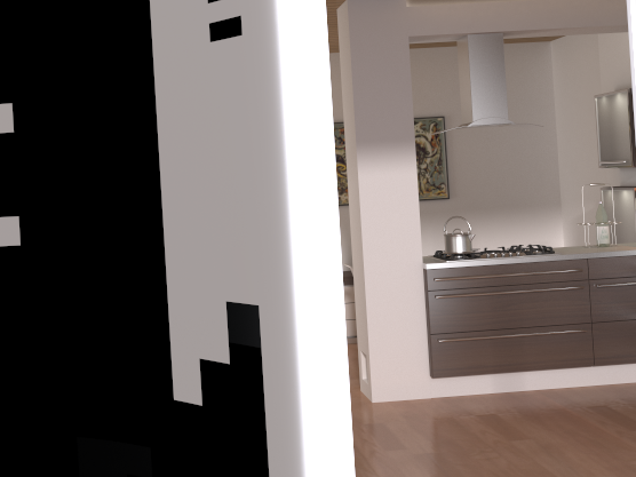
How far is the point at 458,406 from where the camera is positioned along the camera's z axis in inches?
264

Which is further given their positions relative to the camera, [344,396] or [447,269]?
[447,269]

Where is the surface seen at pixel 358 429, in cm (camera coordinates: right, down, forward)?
(24, 114, 622)

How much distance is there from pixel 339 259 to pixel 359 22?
3.74 meters

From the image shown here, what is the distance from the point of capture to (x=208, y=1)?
3.20 metres

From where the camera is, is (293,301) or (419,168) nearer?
(293,301)

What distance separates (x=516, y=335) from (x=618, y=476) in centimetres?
187

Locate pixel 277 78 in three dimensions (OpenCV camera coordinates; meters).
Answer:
(-0.13, -0.52, 3.25)

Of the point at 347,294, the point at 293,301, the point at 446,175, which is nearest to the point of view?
the point at 293,301

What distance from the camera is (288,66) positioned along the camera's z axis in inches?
128

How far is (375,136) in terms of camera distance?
22.4 feet

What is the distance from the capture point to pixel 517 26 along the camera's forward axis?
22.7ft

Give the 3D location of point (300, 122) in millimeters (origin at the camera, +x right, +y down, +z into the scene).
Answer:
(-57, -374, 3271)

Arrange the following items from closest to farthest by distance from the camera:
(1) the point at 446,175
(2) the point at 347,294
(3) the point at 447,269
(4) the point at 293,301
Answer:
(4) the point at 293,301 < (3) the point at 447,269 < (2) the point at 347,294 < (1) the point at 446,175

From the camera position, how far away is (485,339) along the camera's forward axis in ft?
22.7

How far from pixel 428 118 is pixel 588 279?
3.27m

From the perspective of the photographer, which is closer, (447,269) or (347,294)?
(447,269)

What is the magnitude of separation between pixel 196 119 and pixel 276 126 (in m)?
0.26

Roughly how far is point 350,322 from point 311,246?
19.9 feet

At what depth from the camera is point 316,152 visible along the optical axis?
10.8ft

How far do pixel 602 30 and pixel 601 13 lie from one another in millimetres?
251

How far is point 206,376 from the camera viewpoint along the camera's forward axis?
3.27m

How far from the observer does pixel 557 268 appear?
22.9 feet
